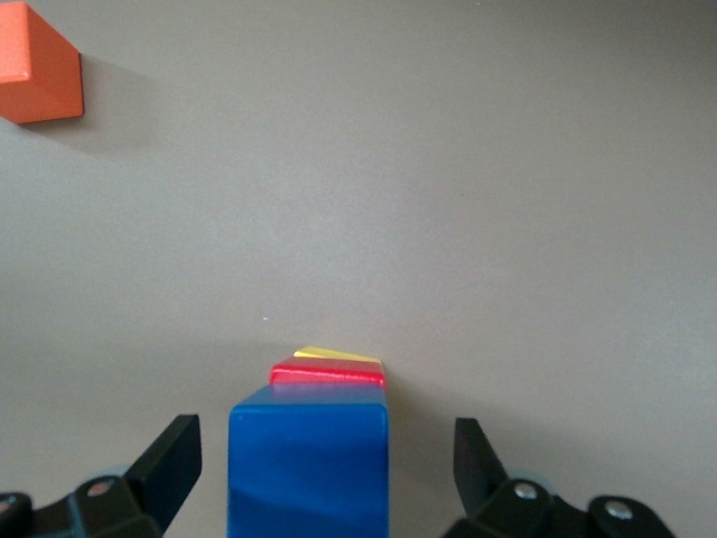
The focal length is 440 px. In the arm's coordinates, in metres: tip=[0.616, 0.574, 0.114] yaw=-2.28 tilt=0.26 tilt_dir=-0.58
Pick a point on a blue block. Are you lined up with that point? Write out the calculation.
Blue block: pixel (310, 464)
Going straight down, the gripper lands at: (332, 428)
Offset right in the image ≈ -0.006 m
Offset up in the image ≈ -0.007 m
Image right, in the arm's axes = (cos(yaw), sin(yaw)) = (cos(-2.28), sin(-2.28)) = (-0.651, -0.759)
Image up, in the arm's axes = (-sin(yaw), cos(yaw)) = (0.759, -0.651)
Move = offset right · image right + offset up · image up = -0.006 · (-0.651, -0.759) + (-0.007) · (0.759, -0.651) = (-0.001, 0.009) m
New position = tip + move = (0.616, 0.574) + (-0.001, 0.009) = (0.615, 0.583) m
Length of the move = √((-0.001)² + 0.009²) = 0.009 m
Lined up (within 0.02 m)? 0.009 < 0.02, so yes
